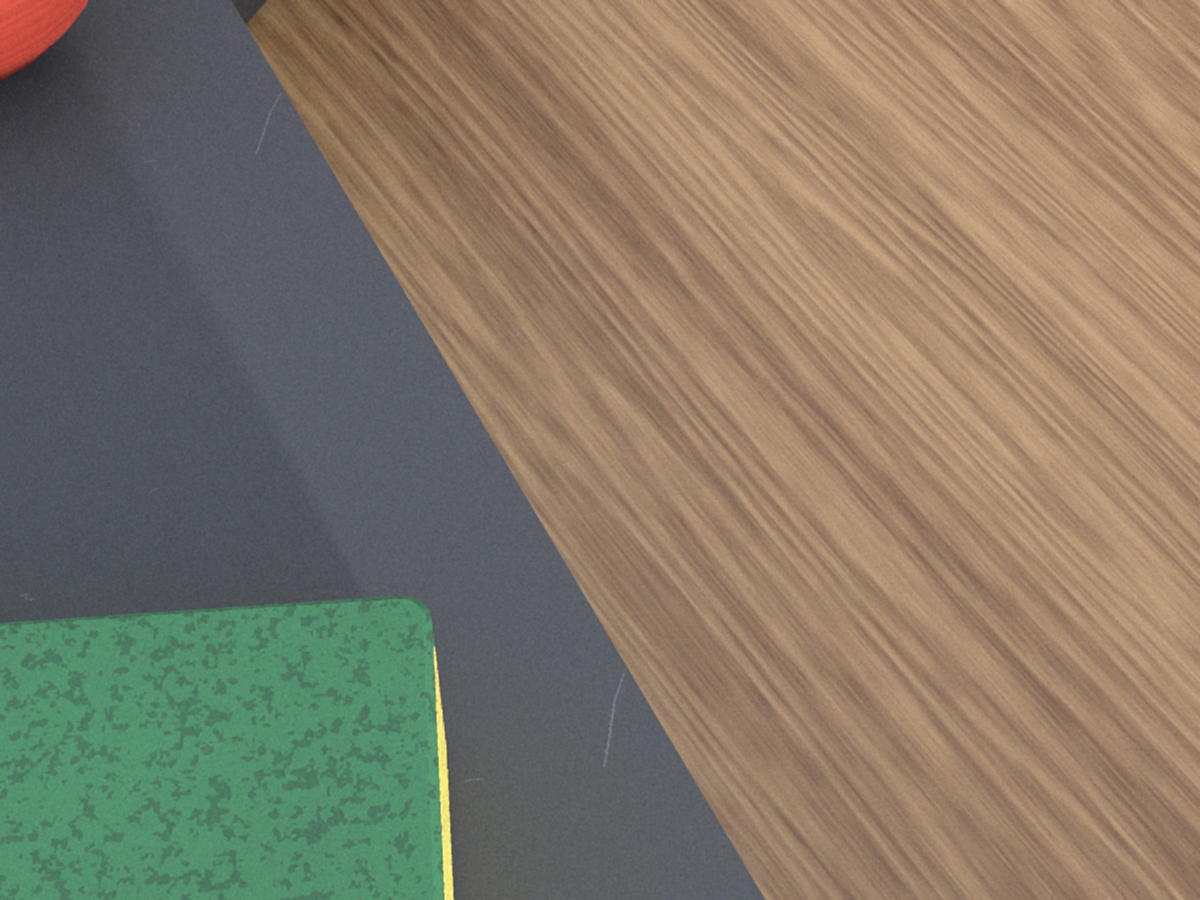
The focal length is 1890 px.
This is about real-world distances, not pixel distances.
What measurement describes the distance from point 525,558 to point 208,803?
0.076 metres

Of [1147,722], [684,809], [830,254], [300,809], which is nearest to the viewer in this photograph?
[300,809]

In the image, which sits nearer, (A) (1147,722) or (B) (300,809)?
(B) (300,809)

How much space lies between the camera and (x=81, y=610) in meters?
0.269

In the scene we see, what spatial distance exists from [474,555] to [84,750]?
0.075 metres

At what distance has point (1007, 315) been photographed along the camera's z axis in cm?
52.4

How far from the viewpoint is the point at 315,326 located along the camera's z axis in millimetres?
299

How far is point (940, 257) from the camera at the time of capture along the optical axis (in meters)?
0.535

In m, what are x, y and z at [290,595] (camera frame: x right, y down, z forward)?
(-0.044, 0.021, 0.271)

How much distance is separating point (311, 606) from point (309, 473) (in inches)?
2.35

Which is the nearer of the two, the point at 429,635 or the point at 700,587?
the point at 429,635

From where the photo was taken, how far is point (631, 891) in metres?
0.246

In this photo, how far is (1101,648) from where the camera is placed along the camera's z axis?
0.464 m

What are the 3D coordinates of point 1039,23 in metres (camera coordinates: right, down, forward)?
(0.137, -0.133, 0.591)

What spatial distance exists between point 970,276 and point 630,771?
30.7 centimetres

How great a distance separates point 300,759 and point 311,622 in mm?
18

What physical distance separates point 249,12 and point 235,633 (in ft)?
1.293

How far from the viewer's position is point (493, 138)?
559mm

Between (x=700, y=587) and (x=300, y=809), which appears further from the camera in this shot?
(x=700, y=587)

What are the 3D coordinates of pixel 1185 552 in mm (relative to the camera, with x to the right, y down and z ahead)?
(148, 26, 480)

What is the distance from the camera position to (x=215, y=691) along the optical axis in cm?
21.9

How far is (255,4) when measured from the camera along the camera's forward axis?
0.581m

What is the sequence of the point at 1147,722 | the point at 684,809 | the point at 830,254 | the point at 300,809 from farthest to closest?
the point at 830,254 → the point at 1147,722 → the point at 684,809 → the point at 300,809
